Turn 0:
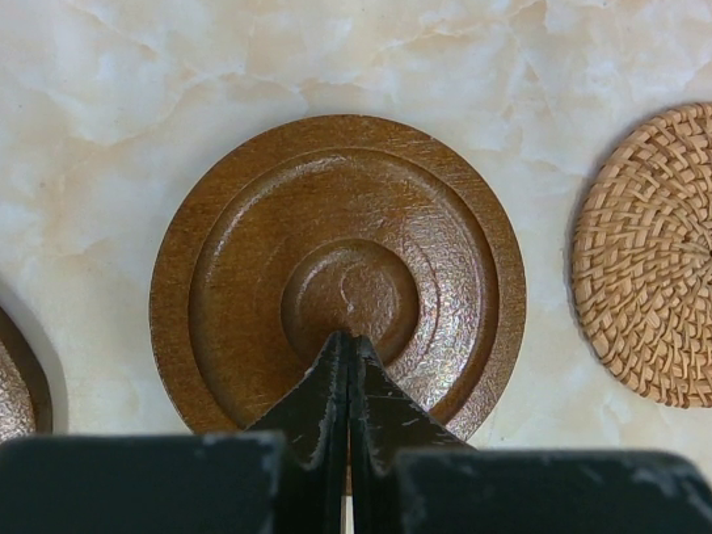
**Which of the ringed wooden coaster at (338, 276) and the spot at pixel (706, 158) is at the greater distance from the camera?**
The spot at pixel (706, 158)

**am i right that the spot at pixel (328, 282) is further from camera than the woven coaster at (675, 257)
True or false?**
False

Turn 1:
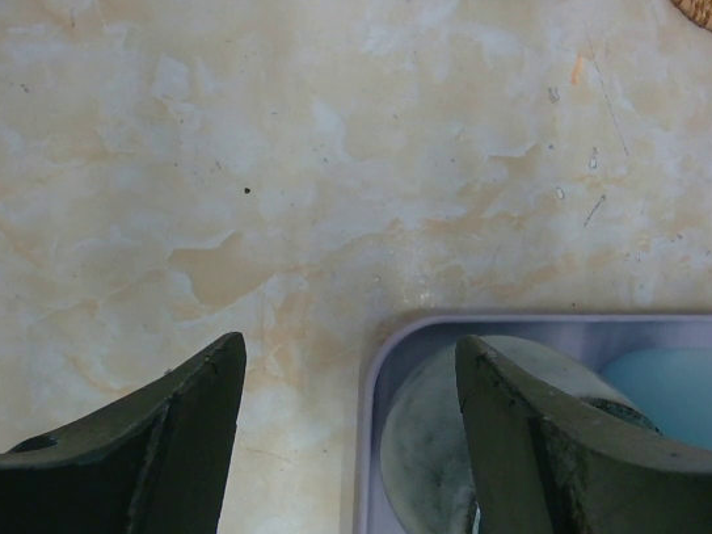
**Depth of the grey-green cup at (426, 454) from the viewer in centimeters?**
16.9 cm

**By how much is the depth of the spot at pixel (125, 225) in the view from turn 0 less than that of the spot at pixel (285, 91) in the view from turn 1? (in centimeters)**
7.6 cm

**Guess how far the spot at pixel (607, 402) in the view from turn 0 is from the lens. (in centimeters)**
18.0 cm

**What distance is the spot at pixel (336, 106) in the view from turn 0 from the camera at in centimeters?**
15.2 cm

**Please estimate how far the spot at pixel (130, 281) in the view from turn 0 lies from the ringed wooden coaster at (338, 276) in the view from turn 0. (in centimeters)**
5.9 cm

